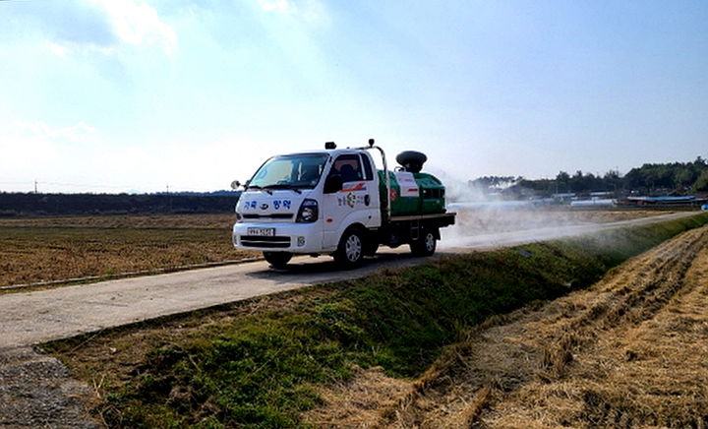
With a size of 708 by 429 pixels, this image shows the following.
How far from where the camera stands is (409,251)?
16.9m

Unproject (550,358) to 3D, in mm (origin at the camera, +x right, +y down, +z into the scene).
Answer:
(2612, 1918, 7953)

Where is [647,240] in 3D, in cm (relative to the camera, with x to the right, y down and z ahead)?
(1419, 126, 2888)

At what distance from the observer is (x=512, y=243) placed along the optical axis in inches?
765

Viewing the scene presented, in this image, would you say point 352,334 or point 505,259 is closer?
point 352,334

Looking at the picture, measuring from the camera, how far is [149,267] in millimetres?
14617

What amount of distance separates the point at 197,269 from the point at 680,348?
9.43m

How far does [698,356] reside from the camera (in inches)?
322

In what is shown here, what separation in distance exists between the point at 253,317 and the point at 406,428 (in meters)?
2.66

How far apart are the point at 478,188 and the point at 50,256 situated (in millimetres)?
20454

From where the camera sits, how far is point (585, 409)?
6.07m

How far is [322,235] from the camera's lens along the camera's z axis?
11297 mm

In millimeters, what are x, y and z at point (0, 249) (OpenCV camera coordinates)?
(-13475, 1331, 22766)

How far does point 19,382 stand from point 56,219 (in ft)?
182

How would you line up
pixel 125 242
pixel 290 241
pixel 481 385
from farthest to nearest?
pixel 125 242 > pixel 290 241 > pixel 481 385

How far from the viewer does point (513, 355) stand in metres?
8.35

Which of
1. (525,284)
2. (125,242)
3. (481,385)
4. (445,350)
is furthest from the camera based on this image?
(125,242)

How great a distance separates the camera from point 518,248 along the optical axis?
57.9 feet

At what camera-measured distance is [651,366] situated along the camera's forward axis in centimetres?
773

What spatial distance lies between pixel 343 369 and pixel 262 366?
109 cm

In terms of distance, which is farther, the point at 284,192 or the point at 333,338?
the point at 284,192

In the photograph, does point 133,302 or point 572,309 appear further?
point 572,309

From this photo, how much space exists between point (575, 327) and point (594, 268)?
881 centimetres
